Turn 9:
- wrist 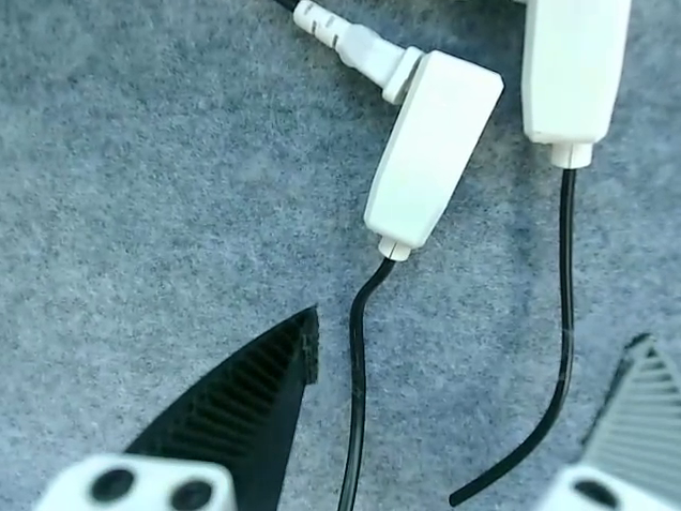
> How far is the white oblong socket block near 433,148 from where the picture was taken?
The depth is 5.3 inches.
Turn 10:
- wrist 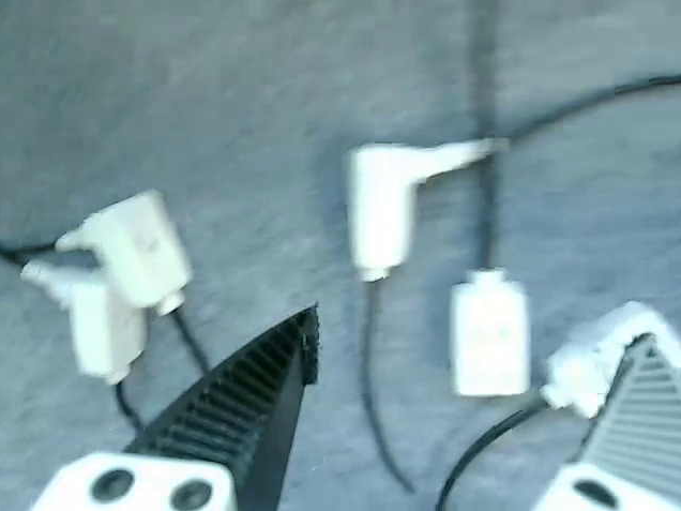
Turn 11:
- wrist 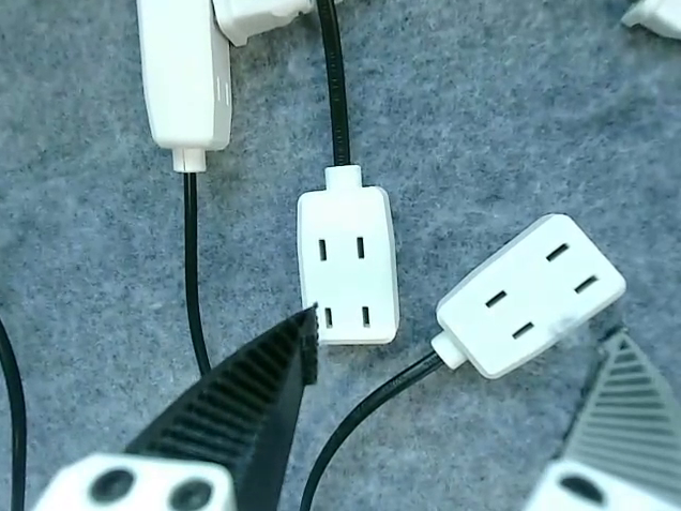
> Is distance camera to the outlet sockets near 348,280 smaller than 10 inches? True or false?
True
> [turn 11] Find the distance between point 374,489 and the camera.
About 7.2 inches from the camera.
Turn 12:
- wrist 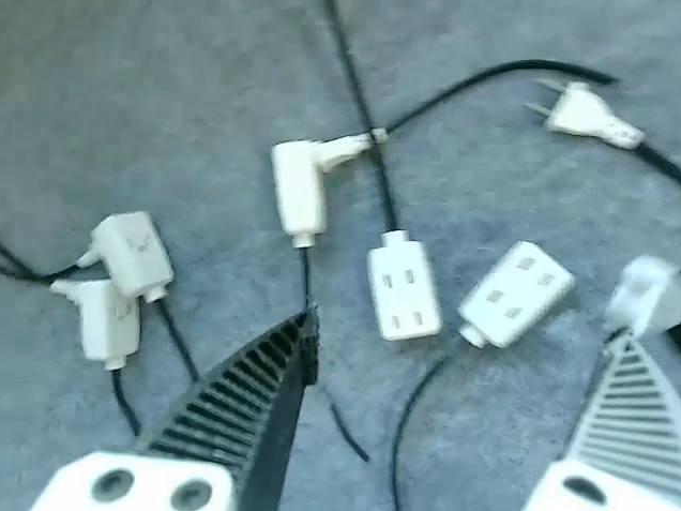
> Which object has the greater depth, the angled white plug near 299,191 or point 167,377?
I'd go with point 167,377.
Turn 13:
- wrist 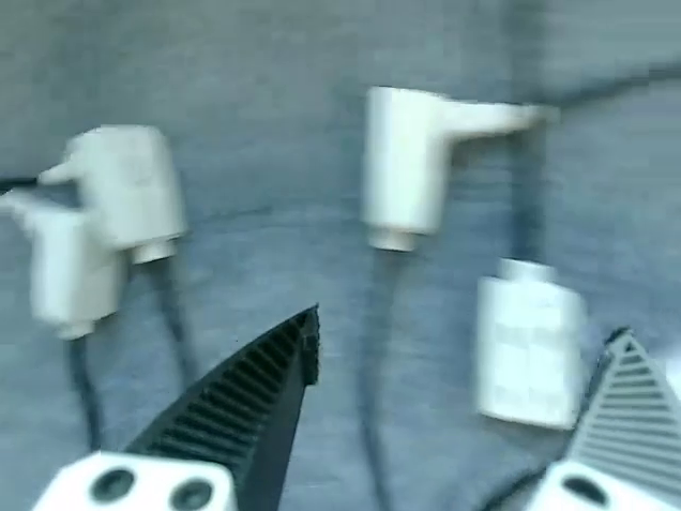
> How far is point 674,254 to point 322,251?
That's roughly 5.5 inches.
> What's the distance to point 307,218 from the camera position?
Estimated at 8.8 inches.
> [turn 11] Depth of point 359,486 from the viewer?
7.2 inches.
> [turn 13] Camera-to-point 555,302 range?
Depth: 7.2 inches.
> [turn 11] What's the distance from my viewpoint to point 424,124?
Point 424,124 sits about 6.8 inches away.
